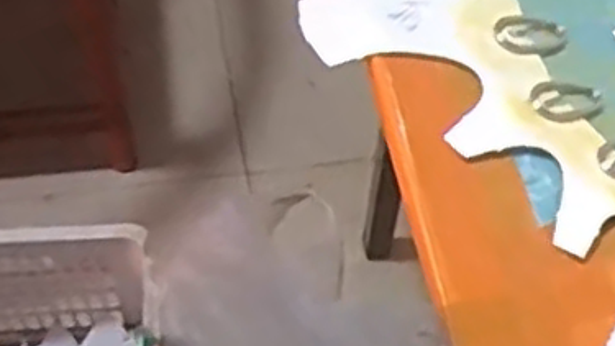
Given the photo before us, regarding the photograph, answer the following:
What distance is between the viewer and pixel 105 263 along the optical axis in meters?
0.997

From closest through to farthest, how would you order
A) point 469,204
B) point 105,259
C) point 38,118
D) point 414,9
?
point 469,204 < point 414,9 < point 105,259 < point 38,118

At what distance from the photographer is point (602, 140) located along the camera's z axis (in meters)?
0.415

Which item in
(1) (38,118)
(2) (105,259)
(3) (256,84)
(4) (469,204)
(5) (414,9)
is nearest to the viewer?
(4) (469,204)

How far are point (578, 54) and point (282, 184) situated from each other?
83.6 cm

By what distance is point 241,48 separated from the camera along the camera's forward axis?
4.539 feet

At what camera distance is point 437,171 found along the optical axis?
0.404m

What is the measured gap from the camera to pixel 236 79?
139.2cm

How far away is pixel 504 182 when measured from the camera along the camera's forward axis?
1.320ft

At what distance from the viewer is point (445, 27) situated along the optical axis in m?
0.442

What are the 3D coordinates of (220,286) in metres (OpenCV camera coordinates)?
(-0.098, 0.128, 1.139)

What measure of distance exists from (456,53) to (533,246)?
9.5 centimetres

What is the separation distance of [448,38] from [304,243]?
2.625 ft

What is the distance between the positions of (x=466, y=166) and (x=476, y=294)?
0.184 ft

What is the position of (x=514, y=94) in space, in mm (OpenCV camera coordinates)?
(87, -33, 422)

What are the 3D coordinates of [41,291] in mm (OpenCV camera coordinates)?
(-270, 120, 1034)

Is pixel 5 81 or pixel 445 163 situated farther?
pixel 5 81

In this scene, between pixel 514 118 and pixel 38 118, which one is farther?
pixel 38 118

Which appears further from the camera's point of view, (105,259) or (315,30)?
(105,259)

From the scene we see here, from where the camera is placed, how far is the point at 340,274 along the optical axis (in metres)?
1.193

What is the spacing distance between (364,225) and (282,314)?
0.556 feet

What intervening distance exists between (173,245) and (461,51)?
774 mm

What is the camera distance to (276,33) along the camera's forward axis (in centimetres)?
135.1
